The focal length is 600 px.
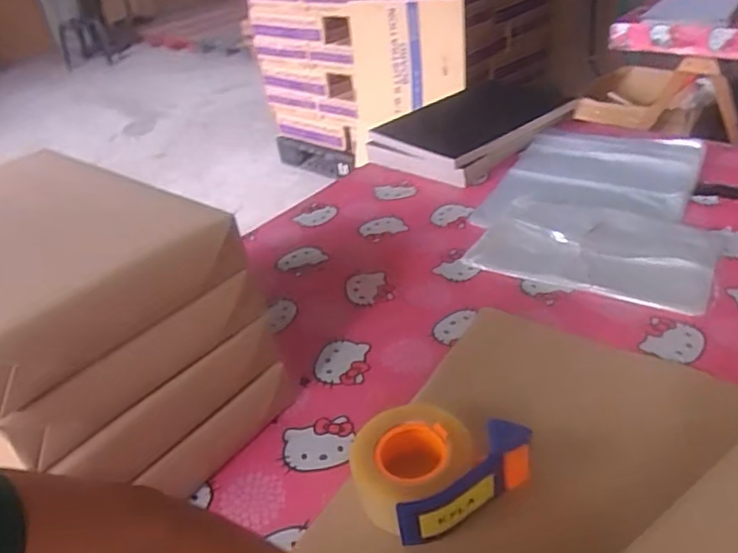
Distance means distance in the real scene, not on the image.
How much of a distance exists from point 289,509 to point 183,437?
0.431ft

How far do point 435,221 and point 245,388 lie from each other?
52.1 centimetres

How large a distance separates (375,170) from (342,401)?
656 millimetres

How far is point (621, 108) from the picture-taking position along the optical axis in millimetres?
2584

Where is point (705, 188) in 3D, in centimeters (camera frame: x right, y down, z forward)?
(60.1, -15.7, 104.4)

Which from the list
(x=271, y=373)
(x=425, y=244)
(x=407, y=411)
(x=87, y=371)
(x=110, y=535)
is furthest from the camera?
(x=425, y=244)

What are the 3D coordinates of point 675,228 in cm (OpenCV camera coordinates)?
(49.2, -7.7, 94.2)

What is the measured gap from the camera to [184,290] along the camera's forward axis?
572 mm

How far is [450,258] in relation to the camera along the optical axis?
0.966 meters

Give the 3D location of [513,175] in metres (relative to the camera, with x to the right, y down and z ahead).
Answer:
(0.283, -0.198, 1.160)

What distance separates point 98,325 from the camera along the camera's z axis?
521mm

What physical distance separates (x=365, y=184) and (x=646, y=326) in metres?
0.633

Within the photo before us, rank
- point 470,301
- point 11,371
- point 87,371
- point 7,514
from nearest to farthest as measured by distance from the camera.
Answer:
point 7,514 < point 11,371 < point 87,371 < point 470,301

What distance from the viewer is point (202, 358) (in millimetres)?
623

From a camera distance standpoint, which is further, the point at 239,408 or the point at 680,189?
the point at 680,189

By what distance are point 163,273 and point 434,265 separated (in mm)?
504

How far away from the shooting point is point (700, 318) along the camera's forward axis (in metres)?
0.772

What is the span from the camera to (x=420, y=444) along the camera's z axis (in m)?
0.623

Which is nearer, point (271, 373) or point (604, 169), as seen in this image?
point (271, 373)

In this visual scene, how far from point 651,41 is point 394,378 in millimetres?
2019

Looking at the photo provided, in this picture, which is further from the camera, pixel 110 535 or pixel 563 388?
pixel 563 388

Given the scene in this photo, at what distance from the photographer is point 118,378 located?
0.558 meters

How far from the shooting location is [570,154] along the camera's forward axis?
1.196 m
